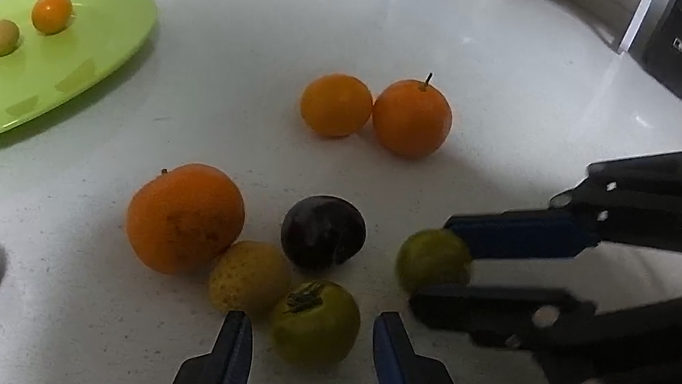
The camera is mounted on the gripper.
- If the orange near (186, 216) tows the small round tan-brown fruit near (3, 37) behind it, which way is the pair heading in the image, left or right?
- right
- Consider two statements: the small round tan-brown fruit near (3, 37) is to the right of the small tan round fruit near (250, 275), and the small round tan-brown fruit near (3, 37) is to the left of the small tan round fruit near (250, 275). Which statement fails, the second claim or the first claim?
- the first claim
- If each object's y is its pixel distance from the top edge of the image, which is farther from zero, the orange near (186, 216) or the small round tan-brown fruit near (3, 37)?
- the orange
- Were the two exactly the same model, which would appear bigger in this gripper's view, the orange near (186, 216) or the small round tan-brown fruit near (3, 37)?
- the orange
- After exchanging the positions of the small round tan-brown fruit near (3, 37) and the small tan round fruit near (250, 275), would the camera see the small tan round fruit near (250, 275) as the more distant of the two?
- yes
